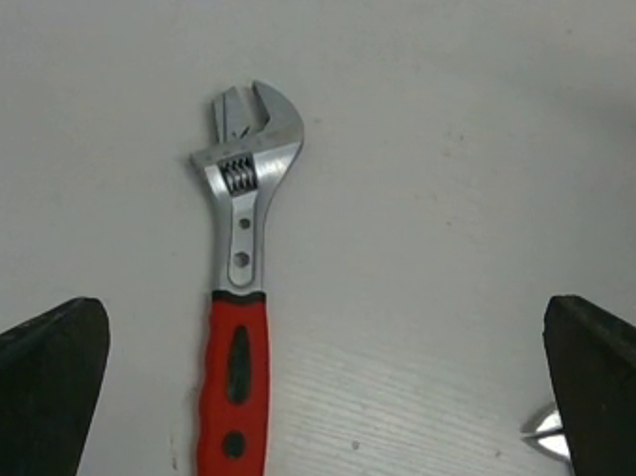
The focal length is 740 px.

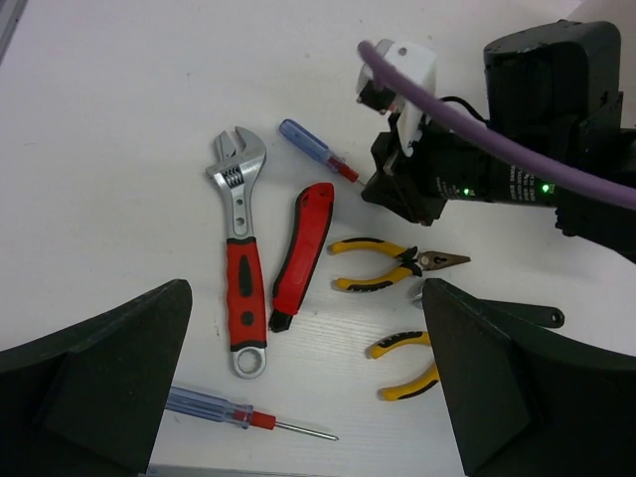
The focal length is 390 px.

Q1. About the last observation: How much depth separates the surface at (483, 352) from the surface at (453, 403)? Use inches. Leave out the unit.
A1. 0.9

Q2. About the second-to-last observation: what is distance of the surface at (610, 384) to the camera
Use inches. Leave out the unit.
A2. 4.4

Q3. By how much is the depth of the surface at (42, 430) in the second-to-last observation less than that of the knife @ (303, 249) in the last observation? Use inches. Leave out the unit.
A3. 10.3

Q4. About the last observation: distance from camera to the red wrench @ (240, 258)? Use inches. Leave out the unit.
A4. 14.7

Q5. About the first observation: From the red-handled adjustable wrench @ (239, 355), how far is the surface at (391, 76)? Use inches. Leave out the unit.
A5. 7.9

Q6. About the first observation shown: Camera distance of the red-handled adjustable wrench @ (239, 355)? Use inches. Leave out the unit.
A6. 15.0

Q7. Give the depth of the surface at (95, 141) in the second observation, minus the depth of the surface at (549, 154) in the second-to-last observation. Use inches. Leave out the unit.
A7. -3.5

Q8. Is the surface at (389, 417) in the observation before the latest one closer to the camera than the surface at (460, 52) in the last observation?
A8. Yes.

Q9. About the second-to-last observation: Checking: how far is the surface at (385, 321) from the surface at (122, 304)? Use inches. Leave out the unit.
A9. 5.7

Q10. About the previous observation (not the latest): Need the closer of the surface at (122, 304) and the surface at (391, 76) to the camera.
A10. surface at (122, 304)

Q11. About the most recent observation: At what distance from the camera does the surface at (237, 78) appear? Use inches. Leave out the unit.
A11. 17.4

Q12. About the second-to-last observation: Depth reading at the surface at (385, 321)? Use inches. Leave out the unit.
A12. 16.5

